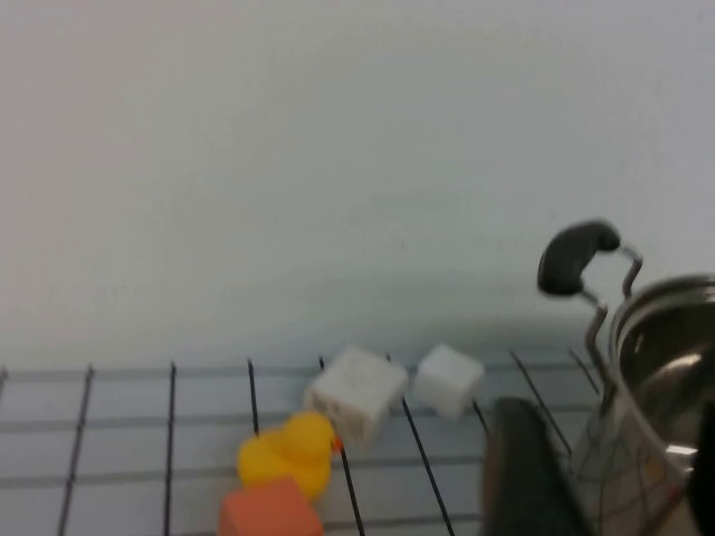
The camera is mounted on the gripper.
camera range to the spot at pixel <56, 450>: 14.6 inches.
camera range to the spot at pixel <437, 410>: 17.4 inches.
camera range to the spot at pixel <483, 133>: 17.0 inches.
camera range to the spot at pixel <475, 67>: 16.1 inches.
camera range to the spot at pixel <606, 125>: 17.7 inches.
camera range to the spot at pixel <51, 491>: 13.7 inches.
depth of the spot at pixel <76, 94>: 14.5 inches.
